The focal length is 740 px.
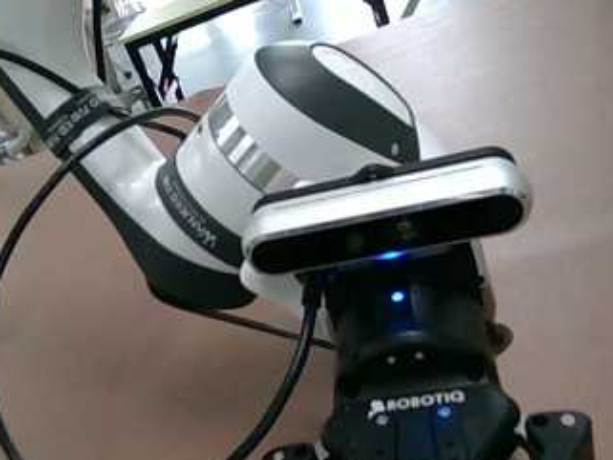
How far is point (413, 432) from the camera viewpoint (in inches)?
10.99

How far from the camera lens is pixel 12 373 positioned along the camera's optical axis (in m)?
0.65

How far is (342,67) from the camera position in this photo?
14.85 inches

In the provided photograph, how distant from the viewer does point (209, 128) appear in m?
0.41

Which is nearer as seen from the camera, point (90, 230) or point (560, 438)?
point (560, 438)

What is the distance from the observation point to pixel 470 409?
0.28 m

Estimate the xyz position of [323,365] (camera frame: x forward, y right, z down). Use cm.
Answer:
(52.2, 1.1, 9.6)

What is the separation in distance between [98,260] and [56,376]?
8.42 inches

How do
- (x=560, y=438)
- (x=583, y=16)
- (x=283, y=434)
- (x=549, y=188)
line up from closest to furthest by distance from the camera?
(x=560, y=438)
(x=283, y=434)
(x=549, y=188)
(x=583, y=16)

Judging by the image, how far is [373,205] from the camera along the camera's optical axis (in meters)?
0.28

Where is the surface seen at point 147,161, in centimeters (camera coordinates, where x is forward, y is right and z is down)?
(45.6, -9.9, -4.2)

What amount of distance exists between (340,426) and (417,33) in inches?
38.26

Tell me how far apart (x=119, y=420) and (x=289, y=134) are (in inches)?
11.27

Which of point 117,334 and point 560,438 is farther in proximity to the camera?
point 117,334

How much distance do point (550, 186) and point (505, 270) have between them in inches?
4.84

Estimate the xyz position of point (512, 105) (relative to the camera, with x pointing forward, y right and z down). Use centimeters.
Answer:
(81.6, 21.4, -12.9)

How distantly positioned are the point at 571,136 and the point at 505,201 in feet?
1.57

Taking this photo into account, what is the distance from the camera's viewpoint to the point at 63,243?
0.90m

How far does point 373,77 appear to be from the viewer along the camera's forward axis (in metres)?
0.39

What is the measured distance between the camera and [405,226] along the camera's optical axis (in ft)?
0.93

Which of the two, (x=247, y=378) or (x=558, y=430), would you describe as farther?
(x=247, y=378)

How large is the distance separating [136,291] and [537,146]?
40.4 centimetres

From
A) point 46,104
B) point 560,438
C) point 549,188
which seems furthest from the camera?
point 549,188
